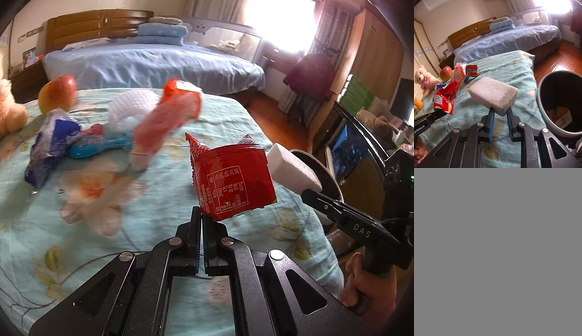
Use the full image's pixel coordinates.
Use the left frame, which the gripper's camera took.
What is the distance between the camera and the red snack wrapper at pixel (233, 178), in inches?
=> Maybe 3.9 in.
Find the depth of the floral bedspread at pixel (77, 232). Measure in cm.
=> I'd estimate 11.1 cm.
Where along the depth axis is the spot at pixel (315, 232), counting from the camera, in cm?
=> Around 16.7 cm.
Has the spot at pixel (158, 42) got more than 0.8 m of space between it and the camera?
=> Yes
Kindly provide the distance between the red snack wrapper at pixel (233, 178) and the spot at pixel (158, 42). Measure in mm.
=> That's roughly 1787 mm.
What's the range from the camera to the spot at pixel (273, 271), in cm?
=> Its depth is about 5.6 cm.
